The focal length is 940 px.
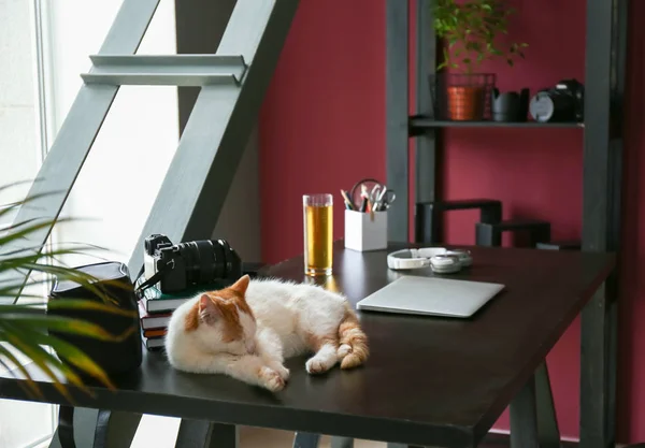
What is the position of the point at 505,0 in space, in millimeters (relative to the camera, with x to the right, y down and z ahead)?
(708, -863, 3625)

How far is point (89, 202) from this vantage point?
140 inches

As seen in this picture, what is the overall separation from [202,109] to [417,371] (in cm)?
74

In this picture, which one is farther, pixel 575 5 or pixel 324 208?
pixel 575 5

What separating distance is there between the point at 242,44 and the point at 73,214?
1833mm

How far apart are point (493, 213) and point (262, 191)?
1.06 metres

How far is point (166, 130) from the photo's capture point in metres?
3.46

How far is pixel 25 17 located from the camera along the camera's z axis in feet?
11.1

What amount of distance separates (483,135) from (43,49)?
172 cm

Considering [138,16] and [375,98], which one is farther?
[375,98]

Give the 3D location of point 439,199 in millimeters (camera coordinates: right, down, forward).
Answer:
(481, -102, 3875)

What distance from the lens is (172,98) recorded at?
3428 millimetres

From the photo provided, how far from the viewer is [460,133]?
3.80m

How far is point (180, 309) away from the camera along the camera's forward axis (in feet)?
4.65

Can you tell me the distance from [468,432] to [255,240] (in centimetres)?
300

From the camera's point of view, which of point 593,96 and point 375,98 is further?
point 375,98

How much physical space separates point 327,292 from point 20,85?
7.03 ft

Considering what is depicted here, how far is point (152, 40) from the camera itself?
11.3 ft

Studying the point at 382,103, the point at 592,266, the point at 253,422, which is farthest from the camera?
the point at 382,103

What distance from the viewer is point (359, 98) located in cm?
391

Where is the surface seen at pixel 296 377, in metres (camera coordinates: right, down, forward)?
(-0.04, 0.22, 1.37)

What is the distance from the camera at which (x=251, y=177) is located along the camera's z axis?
13.2 feet

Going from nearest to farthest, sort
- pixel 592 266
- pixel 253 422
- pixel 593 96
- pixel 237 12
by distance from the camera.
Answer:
pixel 253 422, pixel 237 12, pixel 592 266, pixel 593 96
